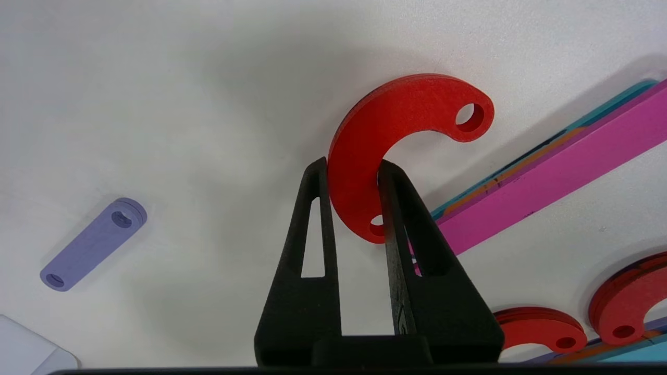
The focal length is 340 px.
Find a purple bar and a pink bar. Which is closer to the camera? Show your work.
Purple bar: at (119, 222), depth ≈ 17.1 cm
Pink bar: at (631, 130), depth ≈ 11.8 cm
Comparison: 11.8 < 17.1
Closer: pink bar
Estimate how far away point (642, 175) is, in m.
0.137
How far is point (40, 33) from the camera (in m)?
0.132
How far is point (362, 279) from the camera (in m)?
0.183
